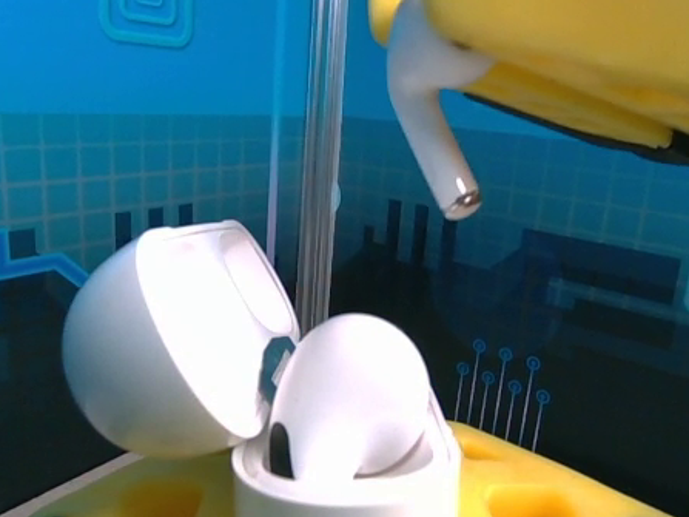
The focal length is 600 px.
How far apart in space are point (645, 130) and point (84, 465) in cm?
72.8

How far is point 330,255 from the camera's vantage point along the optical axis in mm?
909

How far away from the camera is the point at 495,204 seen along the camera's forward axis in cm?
74.4

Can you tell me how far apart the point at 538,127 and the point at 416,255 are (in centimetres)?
23.7

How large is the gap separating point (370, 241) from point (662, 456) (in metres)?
0.446

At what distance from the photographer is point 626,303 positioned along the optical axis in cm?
67.1

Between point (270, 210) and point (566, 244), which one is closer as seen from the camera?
point (566, 244)

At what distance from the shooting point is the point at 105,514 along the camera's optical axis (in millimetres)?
63

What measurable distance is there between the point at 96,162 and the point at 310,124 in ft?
1.079

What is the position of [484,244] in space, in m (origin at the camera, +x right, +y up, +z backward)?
(0.178, 0.018, -0.764)

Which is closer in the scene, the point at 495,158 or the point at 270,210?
the point at 495,158

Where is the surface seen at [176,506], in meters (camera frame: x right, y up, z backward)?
(-0.019, -0.028, -0.069)

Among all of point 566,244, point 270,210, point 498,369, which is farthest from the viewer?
point 270,210

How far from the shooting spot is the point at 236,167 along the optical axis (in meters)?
0.777

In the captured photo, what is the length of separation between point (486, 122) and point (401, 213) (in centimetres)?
17.2

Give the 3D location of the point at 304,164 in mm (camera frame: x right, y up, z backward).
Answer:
(-58, 138, -874)

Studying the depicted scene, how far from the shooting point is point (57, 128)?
0.582 metres

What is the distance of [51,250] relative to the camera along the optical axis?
604 mm

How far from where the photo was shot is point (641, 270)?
655 mm

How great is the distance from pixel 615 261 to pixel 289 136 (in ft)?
1.487

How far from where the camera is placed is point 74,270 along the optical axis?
0.630 meters

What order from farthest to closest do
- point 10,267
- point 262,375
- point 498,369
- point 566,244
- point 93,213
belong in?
point 498,369
point 566,244
point 93,213
point 10,267
point 262,375

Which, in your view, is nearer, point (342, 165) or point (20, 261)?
point (20, 261)
